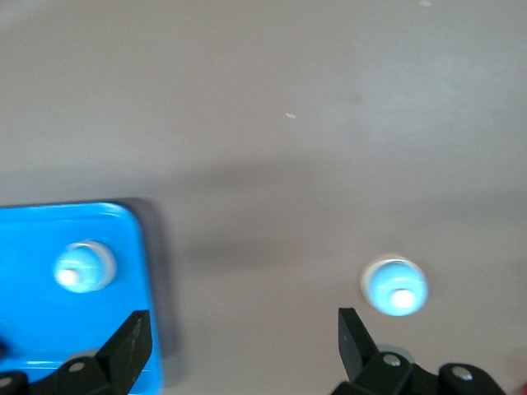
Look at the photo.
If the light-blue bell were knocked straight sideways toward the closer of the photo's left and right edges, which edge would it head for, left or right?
right
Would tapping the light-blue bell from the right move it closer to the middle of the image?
yes
